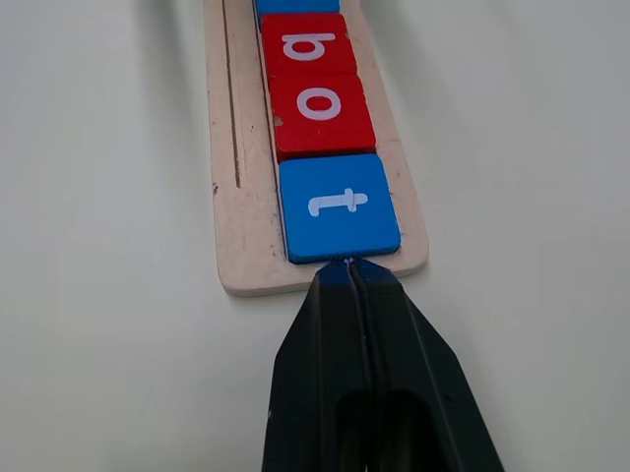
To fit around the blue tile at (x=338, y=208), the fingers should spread 1.3 inches.
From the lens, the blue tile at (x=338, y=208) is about 4.6 inches away.
